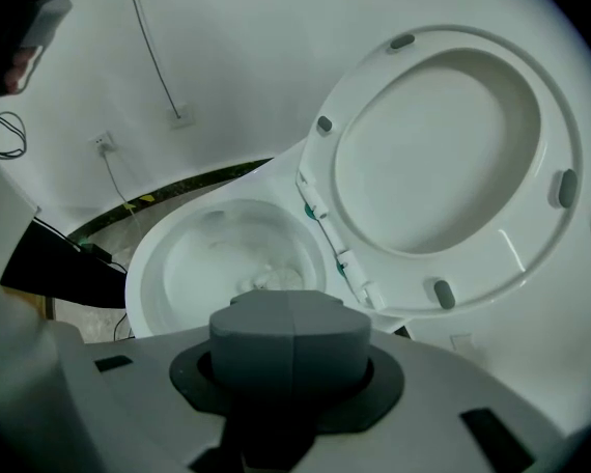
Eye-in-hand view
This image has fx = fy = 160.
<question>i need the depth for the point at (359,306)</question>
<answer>The point at (359,306) sits about 26.3 cm away.</answer>
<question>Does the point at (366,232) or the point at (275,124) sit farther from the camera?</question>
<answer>the point at (275,124)</answer>
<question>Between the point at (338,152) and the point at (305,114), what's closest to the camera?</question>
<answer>The point at (338,152), by the look of it.</answer>
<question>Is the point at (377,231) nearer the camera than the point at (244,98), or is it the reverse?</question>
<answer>The closer one is the point at (377,231).</answer>
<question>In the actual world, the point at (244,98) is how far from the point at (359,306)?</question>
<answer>That's roughly 83.8 cm.</answer>
